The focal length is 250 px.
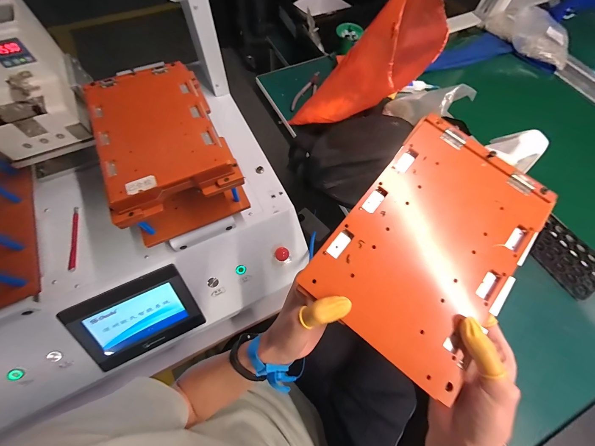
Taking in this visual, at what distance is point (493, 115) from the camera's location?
0.883 m

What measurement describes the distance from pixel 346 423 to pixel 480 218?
445 millimetres

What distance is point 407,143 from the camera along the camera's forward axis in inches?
11.23

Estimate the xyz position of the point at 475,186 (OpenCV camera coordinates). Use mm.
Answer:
(192, -39, 274)

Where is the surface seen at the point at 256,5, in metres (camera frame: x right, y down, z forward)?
(-0.242, -1.273, 1.489)

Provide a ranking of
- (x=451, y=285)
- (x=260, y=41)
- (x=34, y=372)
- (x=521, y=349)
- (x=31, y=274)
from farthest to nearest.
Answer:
1. (x=260, y=41)
2. (x=521, y=349)
3. (x=34, y=372)
4. (x=31, y=274)
5. (x=451, y=285)

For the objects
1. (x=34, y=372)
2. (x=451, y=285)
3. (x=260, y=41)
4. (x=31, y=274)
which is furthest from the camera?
(x=260, y=41)

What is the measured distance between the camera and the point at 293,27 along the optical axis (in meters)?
1.069

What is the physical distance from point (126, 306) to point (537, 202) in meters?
0.626

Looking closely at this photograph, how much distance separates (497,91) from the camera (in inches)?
33.30

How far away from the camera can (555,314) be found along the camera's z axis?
486mm

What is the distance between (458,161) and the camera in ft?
0.914

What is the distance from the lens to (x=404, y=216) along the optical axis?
0.262 metres

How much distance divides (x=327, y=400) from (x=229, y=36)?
204.1cm

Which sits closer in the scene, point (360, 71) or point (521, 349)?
point (360, 71)

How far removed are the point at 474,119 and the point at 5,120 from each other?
4.038 ft

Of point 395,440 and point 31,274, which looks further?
point 395,440

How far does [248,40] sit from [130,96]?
1624 mm

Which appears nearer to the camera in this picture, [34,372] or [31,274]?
[31,274]

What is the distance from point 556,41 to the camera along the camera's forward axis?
0.726 meters

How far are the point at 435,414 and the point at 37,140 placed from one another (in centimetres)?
67.6

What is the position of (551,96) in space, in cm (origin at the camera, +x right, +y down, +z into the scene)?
(75.4, -37.5, 75.4)

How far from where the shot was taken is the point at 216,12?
60.49 inches
